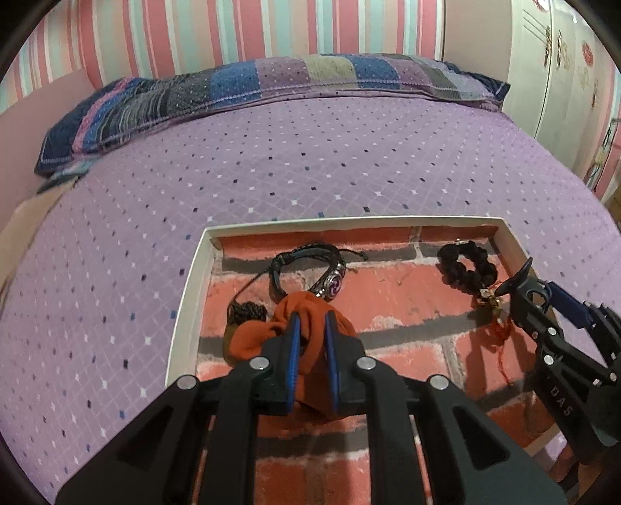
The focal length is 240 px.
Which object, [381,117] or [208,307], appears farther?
[381,117]

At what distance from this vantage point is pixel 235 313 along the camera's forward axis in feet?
0.58

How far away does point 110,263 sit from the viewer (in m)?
0.24

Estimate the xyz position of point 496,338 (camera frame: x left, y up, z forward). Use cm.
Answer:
(-17.0, -7.7, 16.0)

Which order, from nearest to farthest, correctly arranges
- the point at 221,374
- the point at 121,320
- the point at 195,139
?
the point at 221,374
the point at 121,320
the point at 195,139

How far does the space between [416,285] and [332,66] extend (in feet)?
2.60

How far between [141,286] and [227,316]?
123 mm

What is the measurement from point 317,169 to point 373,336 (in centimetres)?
24.7

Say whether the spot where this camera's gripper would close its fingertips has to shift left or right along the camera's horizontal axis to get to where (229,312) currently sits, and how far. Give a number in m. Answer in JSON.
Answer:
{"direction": "left", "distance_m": 0.065}

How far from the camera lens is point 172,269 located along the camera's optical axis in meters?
0.23

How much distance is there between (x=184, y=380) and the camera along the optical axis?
2.40 inches

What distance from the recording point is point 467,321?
176 millimetres

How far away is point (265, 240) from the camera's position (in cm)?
22.6

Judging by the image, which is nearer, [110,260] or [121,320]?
[121,320]

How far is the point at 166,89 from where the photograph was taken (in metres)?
0.61

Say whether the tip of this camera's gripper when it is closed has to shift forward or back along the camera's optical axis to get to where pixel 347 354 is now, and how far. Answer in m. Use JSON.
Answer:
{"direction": "back", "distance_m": 0.049}

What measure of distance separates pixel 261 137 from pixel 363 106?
343 millimetres

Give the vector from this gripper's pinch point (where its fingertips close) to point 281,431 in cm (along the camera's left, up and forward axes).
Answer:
(2.0, -8.7, 0.1)

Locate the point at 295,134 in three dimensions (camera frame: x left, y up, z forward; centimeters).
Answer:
(3.2, 23.9, 43.4)

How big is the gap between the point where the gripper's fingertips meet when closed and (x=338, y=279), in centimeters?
7.4

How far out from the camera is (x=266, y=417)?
138 millimetres

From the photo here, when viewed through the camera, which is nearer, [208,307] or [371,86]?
[208,307]

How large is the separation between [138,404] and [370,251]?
0.867ft

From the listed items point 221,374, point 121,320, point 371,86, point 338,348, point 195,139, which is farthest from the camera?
point 371,86

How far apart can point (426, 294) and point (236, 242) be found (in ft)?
0.61

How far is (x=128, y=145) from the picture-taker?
0.57m

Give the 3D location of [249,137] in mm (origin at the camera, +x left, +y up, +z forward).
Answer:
(129, 246, 447)
